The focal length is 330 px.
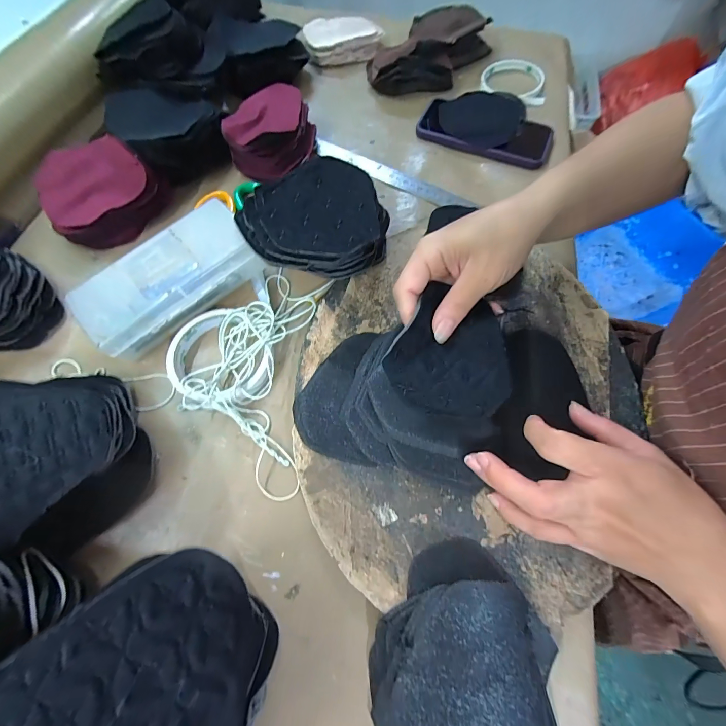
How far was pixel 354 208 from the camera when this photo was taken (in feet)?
0.947

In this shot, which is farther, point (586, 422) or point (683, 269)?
point (683, 269)

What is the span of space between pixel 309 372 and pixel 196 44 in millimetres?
418

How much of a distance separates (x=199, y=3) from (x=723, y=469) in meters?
0.693

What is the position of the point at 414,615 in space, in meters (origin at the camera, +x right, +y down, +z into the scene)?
(0.033, 0.161, 0.212)

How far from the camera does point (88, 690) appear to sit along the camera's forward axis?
129 mm

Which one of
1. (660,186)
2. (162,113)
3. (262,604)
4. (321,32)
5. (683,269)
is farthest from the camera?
(683,269)

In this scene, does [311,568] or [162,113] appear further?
[162,113]

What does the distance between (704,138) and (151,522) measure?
0.503 meters

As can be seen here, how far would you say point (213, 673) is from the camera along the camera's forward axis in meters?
0.148

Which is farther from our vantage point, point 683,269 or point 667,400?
point 683,269

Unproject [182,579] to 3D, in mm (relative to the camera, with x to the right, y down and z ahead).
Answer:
(-87, 105, 160)

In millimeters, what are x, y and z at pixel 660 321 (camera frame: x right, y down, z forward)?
(948, -133, 1054)

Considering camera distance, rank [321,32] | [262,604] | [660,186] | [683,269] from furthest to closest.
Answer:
[683,269] > [321,32] > [660,186] > [262,604]

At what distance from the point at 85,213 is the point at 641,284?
1.492 m

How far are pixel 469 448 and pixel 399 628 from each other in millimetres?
125

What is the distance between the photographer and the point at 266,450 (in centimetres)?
27.4

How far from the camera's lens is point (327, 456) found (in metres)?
0.262

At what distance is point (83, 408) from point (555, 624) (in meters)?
0.348

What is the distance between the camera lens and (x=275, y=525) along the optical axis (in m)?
0.255

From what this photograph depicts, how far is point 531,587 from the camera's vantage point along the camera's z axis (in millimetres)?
226

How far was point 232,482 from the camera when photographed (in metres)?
0.269

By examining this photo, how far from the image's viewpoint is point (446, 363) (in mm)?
245
